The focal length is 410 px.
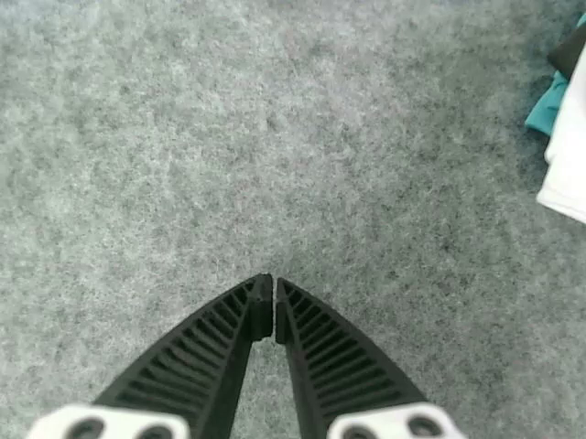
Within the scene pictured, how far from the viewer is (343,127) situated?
0.145m

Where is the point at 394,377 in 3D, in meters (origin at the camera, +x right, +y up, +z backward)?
(0.019, -0.032, -0.085)

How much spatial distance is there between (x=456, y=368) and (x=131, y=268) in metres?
0.113

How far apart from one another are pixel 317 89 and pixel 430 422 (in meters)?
0.112

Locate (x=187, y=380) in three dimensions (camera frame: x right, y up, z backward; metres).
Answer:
(-0.023, -0.032, -0.083)

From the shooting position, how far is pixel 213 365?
3.55 inches

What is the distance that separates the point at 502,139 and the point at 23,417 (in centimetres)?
18.7

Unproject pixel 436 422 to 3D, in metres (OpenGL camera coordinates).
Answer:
(0.023, -0.035, -0.071)

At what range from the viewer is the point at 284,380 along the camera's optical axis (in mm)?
136

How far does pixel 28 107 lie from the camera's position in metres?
0.147

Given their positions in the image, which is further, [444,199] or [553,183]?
[444,199]

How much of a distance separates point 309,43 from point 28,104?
102 millimetres

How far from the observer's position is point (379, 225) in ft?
0.464

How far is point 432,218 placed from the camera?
0.142 meters

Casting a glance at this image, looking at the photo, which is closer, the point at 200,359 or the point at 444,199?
the point at 200,359

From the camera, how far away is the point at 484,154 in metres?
0.144

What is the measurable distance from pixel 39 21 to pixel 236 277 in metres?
0.119

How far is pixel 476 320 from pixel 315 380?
76mm

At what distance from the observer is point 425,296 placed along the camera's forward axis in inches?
5.46

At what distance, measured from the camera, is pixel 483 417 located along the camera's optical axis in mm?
134

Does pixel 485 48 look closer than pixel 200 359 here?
No
